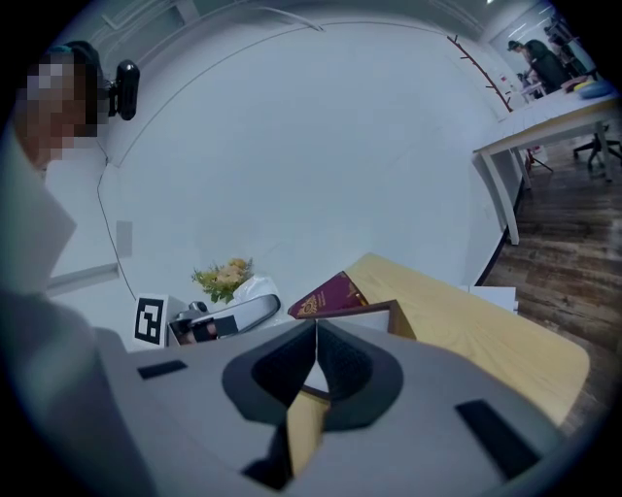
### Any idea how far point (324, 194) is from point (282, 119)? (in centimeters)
37.8 centimeters

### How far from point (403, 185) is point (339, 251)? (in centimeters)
39.3 centimeters

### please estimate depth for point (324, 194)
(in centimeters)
52.5 centimeters

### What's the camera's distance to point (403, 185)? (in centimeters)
53.5 centimeters

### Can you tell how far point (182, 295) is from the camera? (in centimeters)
53.0 centimeters

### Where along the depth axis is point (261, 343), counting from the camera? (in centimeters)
6.7 centimeters

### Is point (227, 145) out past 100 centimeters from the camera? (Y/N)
N

